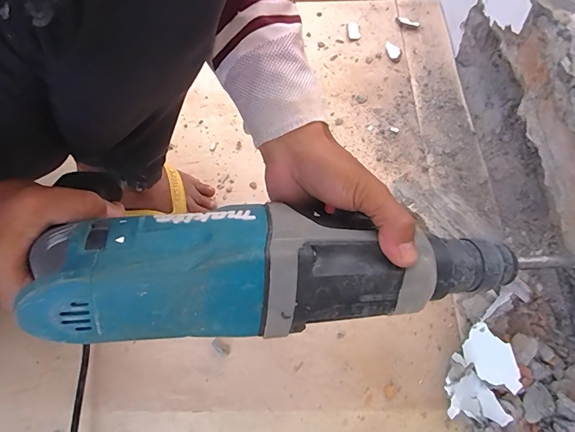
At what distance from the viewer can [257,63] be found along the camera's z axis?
0.276 m

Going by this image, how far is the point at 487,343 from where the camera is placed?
0.412 m

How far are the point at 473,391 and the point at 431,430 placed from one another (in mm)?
62

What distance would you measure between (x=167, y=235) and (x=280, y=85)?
13.4 centimetres

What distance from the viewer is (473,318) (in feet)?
1.461

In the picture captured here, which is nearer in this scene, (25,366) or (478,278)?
(478,278)

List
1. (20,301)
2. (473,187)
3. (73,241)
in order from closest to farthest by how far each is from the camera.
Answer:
(20,301) → (73,241) → (473,187)

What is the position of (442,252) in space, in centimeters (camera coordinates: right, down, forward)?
(11.2, 2.6, 27.2)

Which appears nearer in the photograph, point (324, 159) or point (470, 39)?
point (324, 159)

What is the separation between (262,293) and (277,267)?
0.017 meters

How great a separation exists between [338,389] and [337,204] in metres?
0.262

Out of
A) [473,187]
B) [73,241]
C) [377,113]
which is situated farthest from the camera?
[377,113]

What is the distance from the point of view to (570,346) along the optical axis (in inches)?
17.16

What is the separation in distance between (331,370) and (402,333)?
0.095m

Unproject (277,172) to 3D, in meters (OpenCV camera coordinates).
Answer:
(-0.008, -0.033, 0.284)

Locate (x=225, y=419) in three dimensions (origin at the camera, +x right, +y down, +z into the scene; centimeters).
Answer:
(-6.8, 22.6, 41.9)

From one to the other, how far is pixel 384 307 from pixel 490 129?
0.469 m

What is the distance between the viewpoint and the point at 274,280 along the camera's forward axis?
222mm

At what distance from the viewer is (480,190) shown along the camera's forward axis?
0.524 meters

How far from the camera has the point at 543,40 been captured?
43.0 cm

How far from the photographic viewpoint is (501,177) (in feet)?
1.757

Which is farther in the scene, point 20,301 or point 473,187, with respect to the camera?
point 473,187

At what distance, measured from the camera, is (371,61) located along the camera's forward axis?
650 mm
